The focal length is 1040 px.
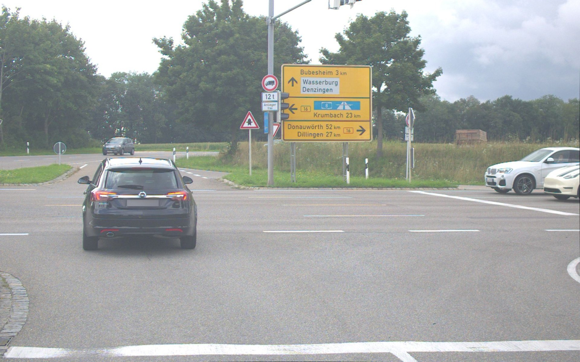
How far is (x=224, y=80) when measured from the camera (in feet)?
219

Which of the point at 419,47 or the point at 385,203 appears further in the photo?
the point at 419,47

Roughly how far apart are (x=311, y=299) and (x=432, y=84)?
45.1 meters

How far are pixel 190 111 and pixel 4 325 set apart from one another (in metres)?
59.0

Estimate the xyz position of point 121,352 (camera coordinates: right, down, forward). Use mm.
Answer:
(-1372, 1432, 8527)

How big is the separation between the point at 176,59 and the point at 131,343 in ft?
203

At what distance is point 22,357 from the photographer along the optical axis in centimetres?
818

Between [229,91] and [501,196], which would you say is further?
[229,91]

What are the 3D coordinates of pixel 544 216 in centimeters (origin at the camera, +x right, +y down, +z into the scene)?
(625, 95, 2519)

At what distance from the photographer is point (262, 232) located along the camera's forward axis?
2006cm

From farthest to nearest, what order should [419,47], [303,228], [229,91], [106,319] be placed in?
[229,91], [419,47], [303,228], [106,319]

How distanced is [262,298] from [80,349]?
3.38 meters

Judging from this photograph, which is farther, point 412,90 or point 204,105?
point 204,105

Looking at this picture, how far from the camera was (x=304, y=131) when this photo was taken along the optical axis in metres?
37.8

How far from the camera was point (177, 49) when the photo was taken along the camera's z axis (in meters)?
68.4

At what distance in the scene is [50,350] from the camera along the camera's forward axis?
8547mm

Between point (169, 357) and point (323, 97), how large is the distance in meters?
30.1

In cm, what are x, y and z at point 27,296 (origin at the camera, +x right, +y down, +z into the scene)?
(-294, 133, 1167)

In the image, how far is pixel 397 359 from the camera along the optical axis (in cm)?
831

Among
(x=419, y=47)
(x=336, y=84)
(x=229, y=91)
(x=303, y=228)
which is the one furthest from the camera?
(x=229, y=91)

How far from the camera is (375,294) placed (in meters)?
12.2

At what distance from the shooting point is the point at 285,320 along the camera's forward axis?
1016cm

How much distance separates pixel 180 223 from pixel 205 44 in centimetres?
5155
